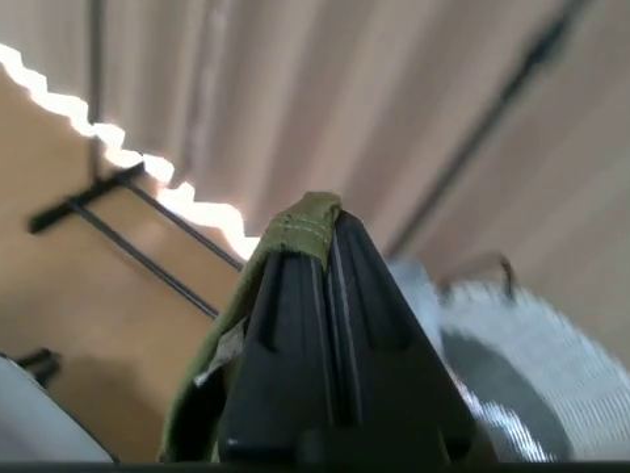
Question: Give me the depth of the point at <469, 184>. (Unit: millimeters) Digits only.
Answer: 811

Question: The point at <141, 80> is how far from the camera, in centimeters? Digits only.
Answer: 110.0

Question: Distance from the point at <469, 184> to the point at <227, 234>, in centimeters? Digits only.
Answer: 67.2

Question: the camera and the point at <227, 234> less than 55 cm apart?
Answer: No

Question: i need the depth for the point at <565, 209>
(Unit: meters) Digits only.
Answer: 0.737

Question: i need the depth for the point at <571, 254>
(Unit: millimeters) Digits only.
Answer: 771

